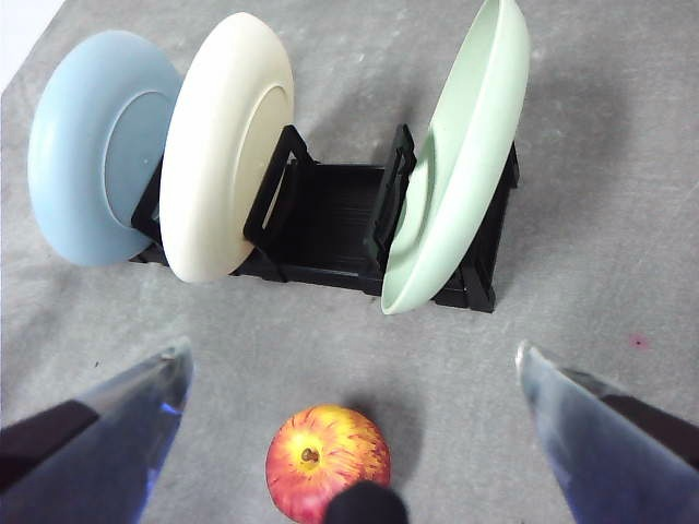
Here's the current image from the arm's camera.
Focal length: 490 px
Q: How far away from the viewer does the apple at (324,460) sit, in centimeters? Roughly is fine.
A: About 28 cm.
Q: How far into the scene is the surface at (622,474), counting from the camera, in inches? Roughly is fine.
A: About 4 in.
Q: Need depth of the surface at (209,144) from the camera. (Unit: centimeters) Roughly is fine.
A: About 28 cm.
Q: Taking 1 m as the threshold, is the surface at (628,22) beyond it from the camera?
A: No.
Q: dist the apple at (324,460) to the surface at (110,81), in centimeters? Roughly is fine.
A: About 30 cm.
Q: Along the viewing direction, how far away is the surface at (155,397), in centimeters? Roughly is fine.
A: About 11 cm.
